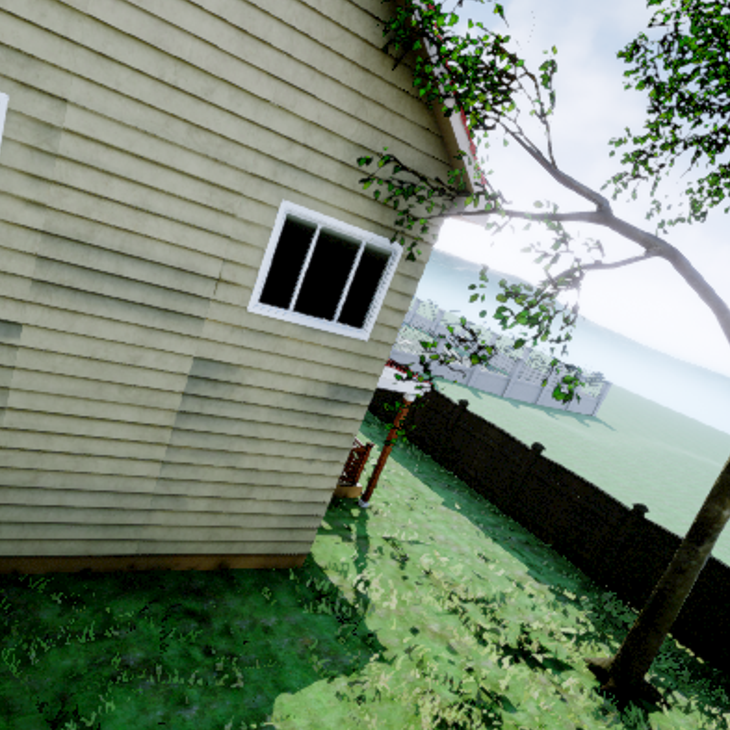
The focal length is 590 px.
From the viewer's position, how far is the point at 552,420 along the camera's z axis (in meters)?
34.5

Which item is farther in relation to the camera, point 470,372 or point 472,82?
point 470,372

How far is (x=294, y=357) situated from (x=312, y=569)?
397cm

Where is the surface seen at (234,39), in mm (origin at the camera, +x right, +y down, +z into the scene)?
(-1375, -3301, 6289)

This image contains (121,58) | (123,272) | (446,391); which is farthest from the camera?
(446,391)

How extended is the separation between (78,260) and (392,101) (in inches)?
164

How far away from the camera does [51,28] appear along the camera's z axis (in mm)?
5324

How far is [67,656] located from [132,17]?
6645mm

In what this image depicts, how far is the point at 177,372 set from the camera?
23.6 ft

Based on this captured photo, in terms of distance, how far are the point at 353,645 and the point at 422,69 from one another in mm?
7624

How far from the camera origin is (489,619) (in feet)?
34.8

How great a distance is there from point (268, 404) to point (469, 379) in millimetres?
28571

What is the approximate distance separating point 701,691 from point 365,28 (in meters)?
12.1

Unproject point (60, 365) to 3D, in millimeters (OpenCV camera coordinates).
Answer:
(-3453, 4, 6337)

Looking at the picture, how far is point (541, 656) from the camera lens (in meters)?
9.89

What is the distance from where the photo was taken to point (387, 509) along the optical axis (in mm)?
13508

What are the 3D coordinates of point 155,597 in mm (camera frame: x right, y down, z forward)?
(-2869, 3177, 7547)

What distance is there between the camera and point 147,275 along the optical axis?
21.6 feet

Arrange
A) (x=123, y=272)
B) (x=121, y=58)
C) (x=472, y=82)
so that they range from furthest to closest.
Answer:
(x=472, y=82) → (x=123, y=272) → (x=121, y=58)

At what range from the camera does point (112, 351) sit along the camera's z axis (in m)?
6.63

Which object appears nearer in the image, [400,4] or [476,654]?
[400,4]

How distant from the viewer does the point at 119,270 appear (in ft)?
20.9
